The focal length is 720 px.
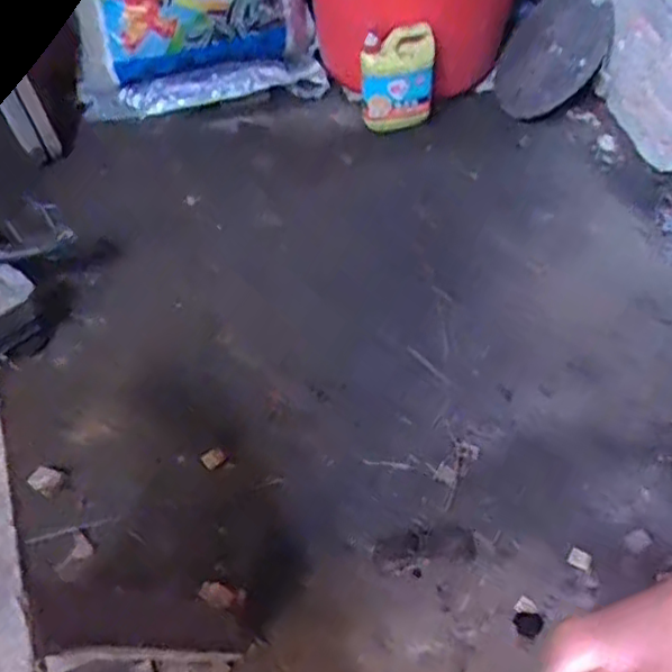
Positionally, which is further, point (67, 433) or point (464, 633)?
point (67, 433)

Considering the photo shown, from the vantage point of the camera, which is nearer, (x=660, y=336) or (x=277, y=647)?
(x=277, y=647)

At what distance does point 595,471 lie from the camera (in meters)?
0.997

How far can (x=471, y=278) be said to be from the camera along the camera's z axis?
4.000 feet

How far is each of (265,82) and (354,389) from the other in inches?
35.44

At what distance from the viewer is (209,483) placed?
3.346 ft

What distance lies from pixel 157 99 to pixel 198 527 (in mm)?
1072

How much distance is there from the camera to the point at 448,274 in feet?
4.021

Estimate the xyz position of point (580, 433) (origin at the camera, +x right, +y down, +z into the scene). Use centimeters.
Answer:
(36.0, 14.3, 105.2)

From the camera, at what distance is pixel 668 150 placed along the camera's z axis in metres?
1.343

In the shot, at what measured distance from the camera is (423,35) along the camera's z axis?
56.26 inches

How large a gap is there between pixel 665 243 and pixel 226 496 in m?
0.900

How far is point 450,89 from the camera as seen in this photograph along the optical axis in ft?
5.388

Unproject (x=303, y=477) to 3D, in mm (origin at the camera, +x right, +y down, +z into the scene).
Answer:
(-45, 200, 1014)

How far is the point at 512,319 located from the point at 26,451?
79.7cm

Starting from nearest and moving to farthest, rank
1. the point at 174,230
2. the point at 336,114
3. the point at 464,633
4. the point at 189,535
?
the point at 464,633, the point at 189,535, the point at 174,230, the point at 336,114

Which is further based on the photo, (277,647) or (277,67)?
(277,67)

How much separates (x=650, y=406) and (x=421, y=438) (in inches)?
13.88

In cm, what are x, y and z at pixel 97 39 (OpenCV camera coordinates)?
(-52.2, -64.8, 156.4)

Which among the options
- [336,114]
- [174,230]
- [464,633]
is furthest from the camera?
[336,114]

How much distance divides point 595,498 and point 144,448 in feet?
2.109

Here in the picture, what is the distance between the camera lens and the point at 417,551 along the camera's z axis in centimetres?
93.2

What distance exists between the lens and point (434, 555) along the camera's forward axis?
3.048 feet
